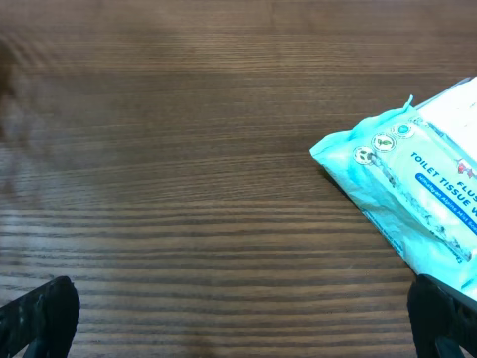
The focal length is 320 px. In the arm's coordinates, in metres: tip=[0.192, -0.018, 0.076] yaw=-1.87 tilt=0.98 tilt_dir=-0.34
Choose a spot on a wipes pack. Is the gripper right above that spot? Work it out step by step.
Wipes pack: pixel (457, 229)
Spot straight below the gripper: (232, 326)
Offset right in the picture ≈ 0.121 m
Offset up in the picture ≈ 0.047 m
Picture right, in the arm's axes = (cos(yaw), sin(yaw)) = (cos(-1.87), sin(-1.87)) = (-0.295, -0.956)
Picture up, in the arm's axes = (-sin(yaw), cos(yaw)) = (0.956, -0.295)
Move = offset right · picture right + offset up · picture up = 0.121 · (-0.295, -0.956) + 0.047 · (0.956, -0.295) = (0.009, -0.130) m
Target = tip + move = (0.192, -0.018) + (0.009, -0.130) = (0.201, -0.148) m
Length of the move = √(0.009² + (-0.130)²) = 0.130 m
Lined up (within 0.02 m)? 0.130 ≥ 0.02, so no
